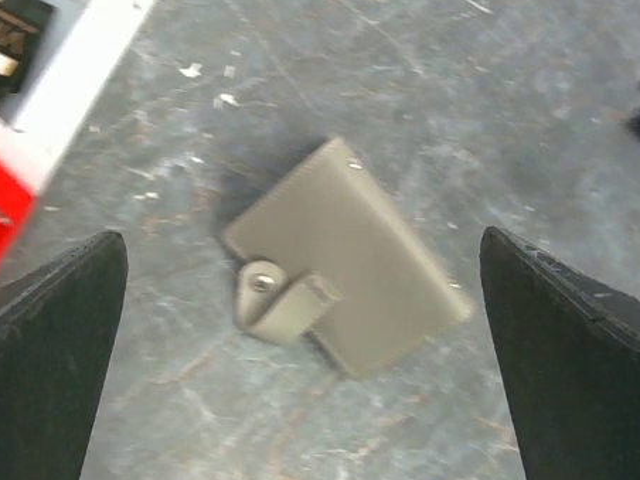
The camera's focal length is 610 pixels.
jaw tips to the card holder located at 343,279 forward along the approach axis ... 65 millimeters
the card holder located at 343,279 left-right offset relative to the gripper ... 18 millimeters right
